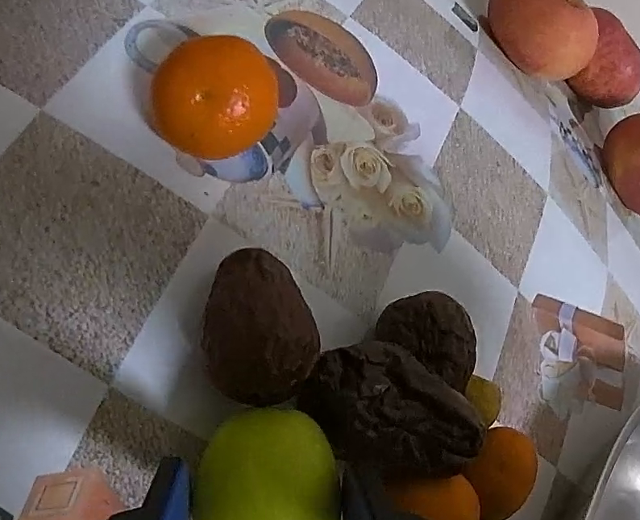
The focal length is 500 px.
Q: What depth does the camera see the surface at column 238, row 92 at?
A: 13.5 centimeters
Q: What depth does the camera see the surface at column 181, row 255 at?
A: 14.6 centimeters
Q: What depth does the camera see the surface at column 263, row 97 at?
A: 14.1 centimeters
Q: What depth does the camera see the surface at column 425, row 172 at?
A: 20.8 centimeters
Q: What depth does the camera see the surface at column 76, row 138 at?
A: 13.9 centimeters
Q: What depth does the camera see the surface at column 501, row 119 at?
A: 24.5 centimeters
